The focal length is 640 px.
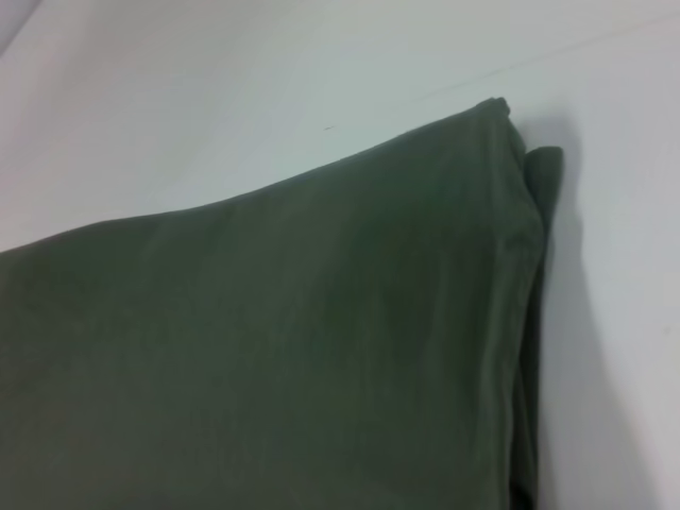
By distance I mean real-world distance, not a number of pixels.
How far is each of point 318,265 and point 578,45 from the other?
0.600 ft

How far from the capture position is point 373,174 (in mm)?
363

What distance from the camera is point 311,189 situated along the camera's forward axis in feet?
1.279

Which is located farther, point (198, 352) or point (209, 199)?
point (209, 199)

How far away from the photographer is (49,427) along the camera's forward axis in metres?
0.389

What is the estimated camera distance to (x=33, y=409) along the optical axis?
16.01 inches

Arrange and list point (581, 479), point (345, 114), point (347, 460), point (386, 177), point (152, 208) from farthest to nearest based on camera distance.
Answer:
point (152, 208), point (345, 114), point (386, 177), point (347, 460), point (581, 479)

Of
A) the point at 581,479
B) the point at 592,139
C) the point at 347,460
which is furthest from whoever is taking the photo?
the point at 592,139

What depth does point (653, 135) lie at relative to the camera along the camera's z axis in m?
0.288

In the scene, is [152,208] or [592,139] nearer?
[592,139]

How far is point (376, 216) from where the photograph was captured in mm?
341

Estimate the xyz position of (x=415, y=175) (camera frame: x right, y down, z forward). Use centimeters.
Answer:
(3.7, -4.4, 34.4)

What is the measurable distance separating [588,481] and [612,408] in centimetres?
2.7

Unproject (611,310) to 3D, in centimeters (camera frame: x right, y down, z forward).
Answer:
(10.2, 2.1, 24.9)

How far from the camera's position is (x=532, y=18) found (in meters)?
0.383

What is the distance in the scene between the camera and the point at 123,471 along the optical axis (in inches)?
13.22

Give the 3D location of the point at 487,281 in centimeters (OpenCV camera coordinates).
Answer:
(6.1, 1.0, 28.0)

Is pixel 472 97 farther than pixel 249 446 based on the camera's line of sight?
Yes

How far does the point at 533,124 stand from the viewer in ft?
1.082

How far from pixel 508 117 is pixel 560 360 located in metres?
0.141

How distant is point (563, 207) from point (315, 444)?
0.498ft

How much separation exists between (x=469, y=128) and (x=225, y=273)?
0.164 m

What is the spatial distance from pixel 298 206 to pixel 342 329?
0.354ft
